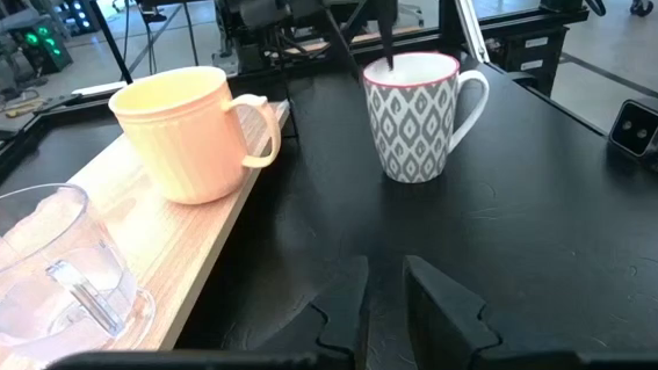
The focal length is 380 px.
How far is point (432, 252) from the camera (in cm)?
30.2
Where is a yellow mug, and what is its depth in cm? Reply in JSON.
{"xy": [188, 131], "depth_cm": 26.5}
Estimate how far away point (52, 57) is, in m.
4.01
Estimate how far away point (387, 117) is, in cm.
33.1
